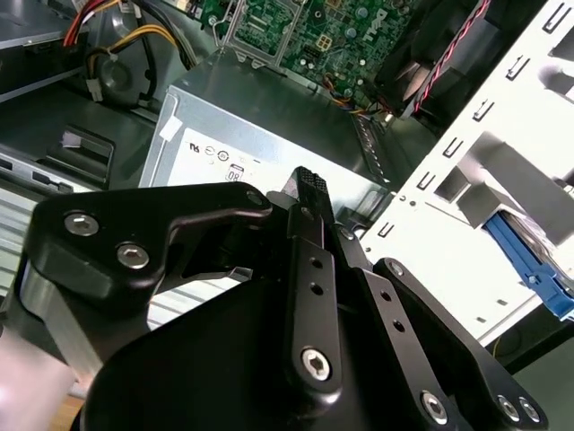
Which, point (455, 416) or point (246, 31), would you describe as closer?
point (455, 416)

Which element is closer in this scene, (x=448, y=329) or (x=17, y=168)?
(x=448, y=329)

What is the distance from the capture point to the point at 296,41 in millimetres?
300

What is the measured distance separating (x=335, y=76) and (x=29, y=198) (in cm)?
25.2

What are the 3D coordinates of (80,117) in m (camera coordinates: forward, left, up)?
(0.299, 0.175, 0.082)

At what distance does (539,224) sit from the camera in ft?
0.902

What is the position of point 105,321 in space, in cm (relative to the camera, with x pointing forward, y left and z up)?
(6.8, 3.5, -2.1)

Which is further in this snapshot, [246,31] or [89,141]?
[246,31]

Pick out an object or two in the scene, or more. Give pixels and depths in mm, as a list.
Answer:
- bright blue rail [531, 272]: 292 mm

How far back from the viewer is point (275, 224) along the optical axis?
115mm

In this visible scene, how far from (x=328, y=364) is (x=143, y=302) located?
3.8 centimetres

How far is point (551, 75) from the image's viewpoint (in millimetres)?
318

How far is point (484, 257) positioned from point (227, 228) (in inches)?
16.87

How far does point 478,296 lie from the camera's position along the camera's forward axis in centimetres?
47.6

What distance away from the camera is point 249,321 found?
0.253ft

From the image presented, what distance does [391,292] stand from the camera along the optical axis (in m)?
0.099

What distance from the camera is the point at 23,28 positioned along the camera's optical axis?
0.805ft

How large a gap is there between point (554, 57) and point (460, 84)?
0.210 meters
